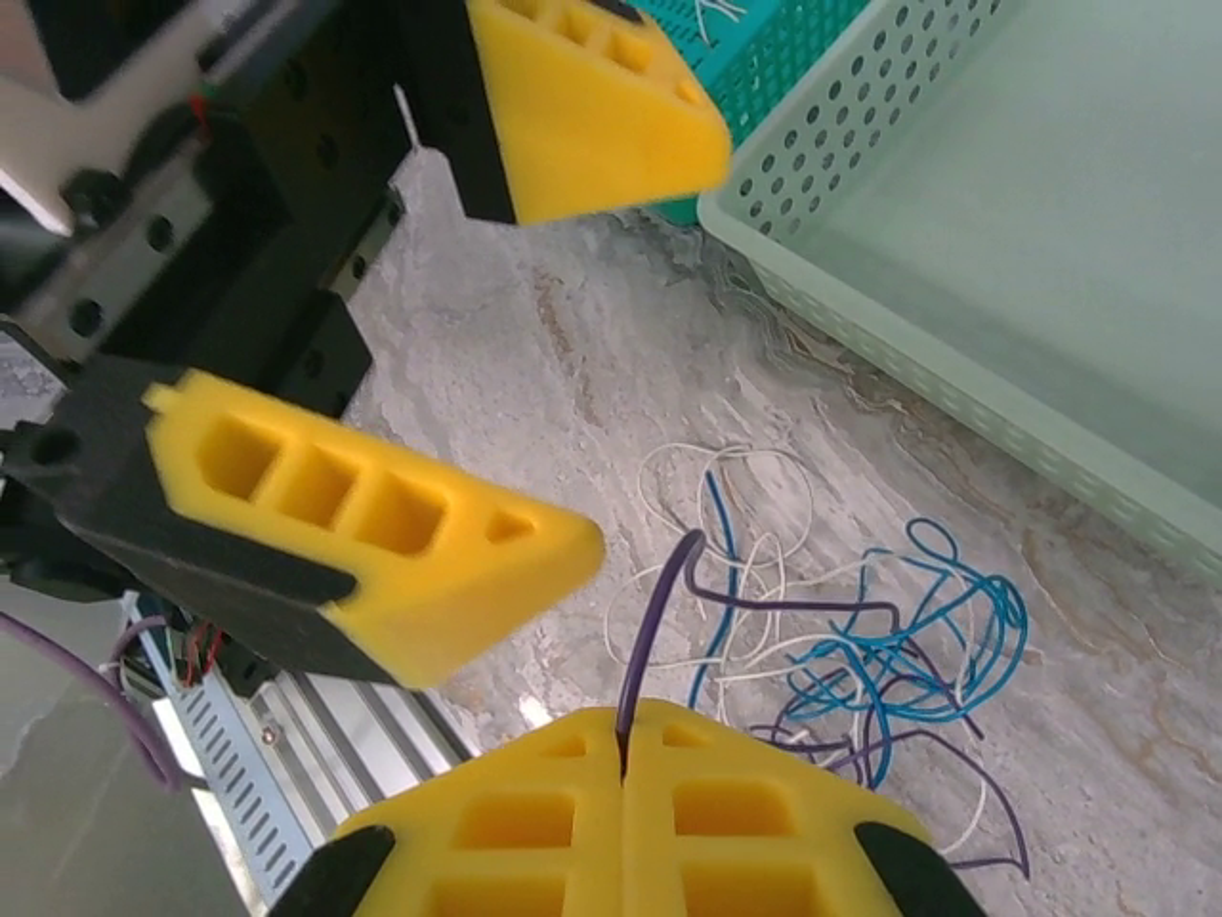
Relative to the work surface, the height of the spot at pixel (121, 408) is 281 mm.
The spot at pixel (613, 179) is 208 mm above the work surface.
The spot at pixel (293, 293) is 246 mm above the work surface.
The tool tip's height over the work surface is 244 mm.
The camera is 335 mm above the work surface.
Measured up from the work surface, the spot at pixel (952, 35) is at 32 mm.
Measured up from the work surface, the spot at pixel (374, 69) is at 250 mm.
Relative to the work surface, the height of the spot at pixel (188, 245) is 267 mm.
